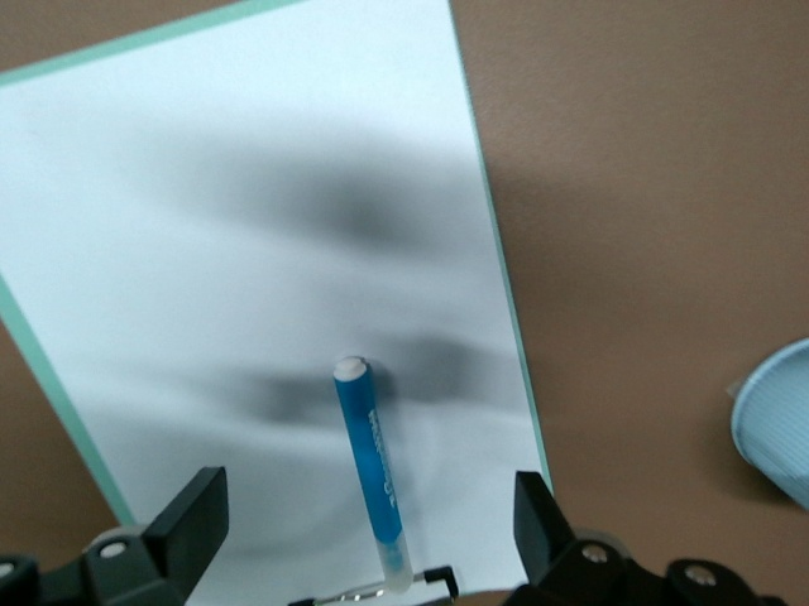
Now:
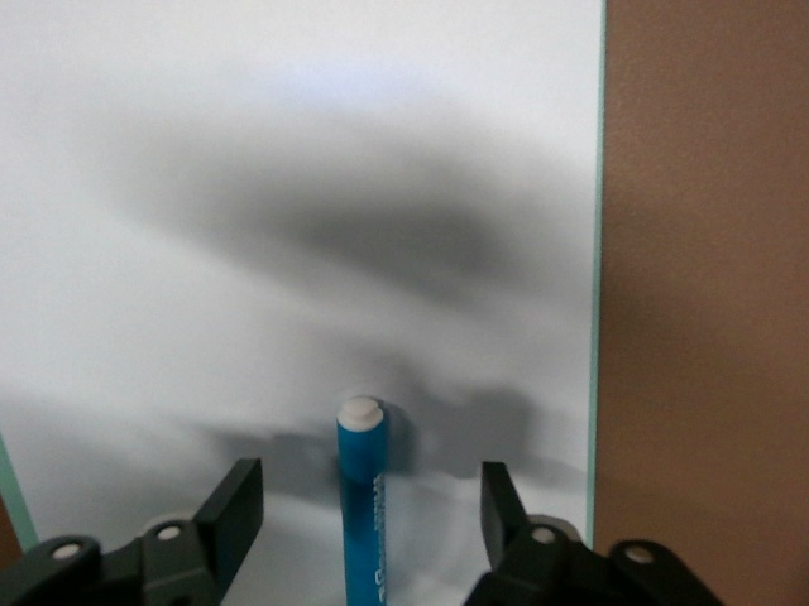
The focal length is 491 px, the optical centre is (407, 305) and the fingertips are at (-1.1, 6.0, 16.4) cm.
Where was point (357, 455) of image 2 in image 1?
[352, 399]
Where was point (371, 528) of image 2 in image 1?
[373, 451]
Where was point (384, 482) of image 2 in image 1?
[377, 415]
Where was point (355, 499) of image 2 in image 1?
[357, 430]
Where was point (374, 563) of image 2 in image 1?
[382, 478]
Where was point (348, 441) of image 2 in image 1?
[343, 389]
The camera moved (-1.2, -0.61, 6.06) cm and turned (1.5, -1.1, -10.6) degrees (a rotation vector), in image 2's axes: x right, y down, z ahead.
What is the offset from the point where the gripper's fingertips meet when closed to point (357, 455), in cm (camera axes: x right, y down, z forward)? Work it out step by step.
Same point in image 1: (352, 399)
Lens distortion: small
Corrected for the turn = (352, 399) rotated by (-1.5, 1.1, 10.6) degrees = (344, 401)
Parallax in y = 401 - 455 = -54 px
Pixels from centre = 401 - 305 = 96 px
Depth = (focal length × move down - pixels from centre × move ahead) / parallax = (491 × (-0.61) - 96 × 6.06) / (-54) = (-299.51 - 581.76) / (-54) = -881.27 / (-54) = 16.3 cm
Right of the camera = (x - centre x) × depth / focal length = (357 - 407) × 16.3 / 491 = -1.7 cm
Down from the camera = (y - centre y) × depth / focal length = (455 - 305) × 16.3 / 491 = 5.0 cm
From the fingertips = (right, down, depth) - fingertips = (-1.7, 5.0, 16.3) - (-1.1, 6.0, 16.4) = (-0.6, -1.0, -0.1) cm
If I closed now, would that point be between the fingertips? yes
